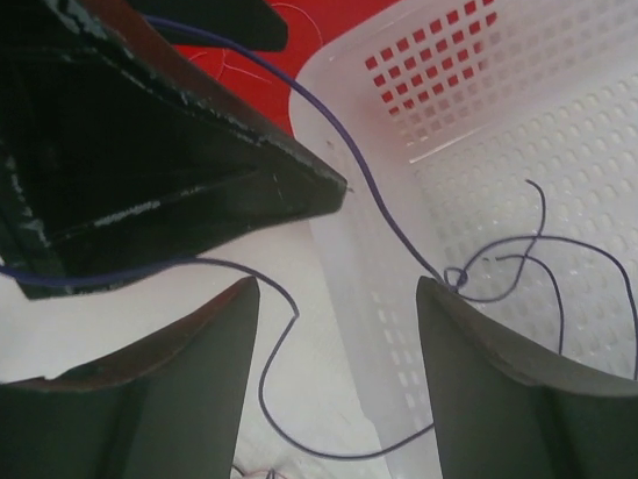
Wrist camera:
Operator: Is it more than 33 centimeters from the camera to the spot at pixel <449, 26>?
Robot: Nope
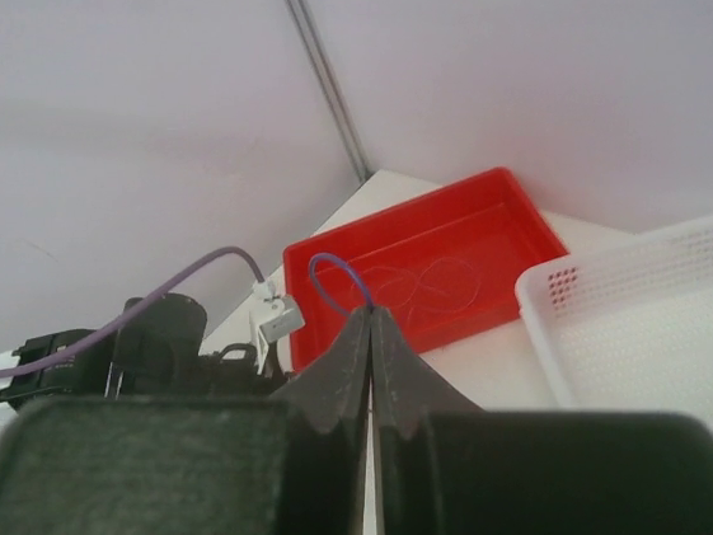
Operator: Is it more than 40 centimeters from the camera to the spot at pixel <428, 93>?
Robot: Yep
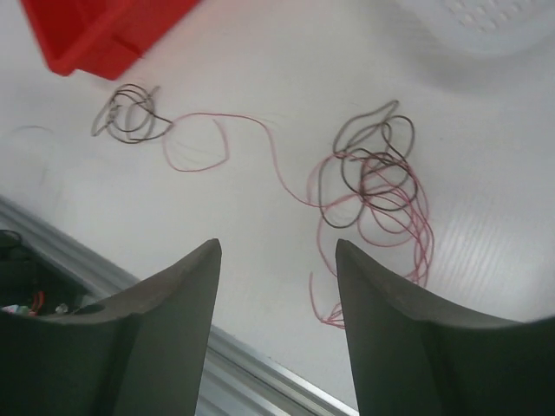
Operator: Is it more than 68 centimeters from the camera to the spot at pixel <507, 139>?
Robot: Nope
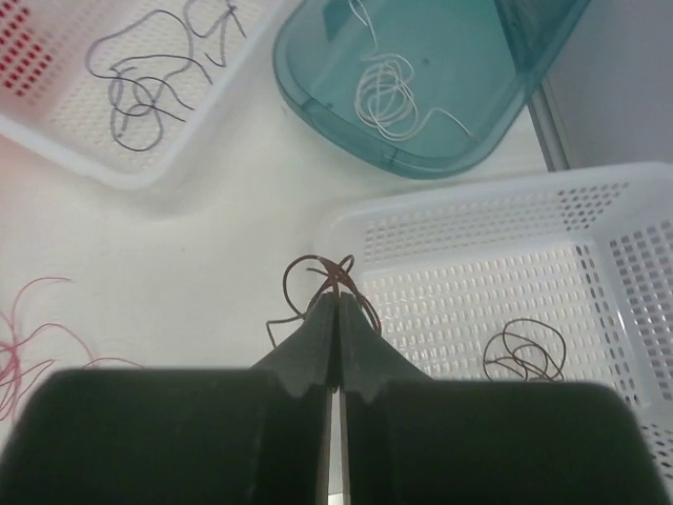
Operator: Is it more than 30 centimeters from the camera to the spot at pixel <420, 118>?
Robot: Yep
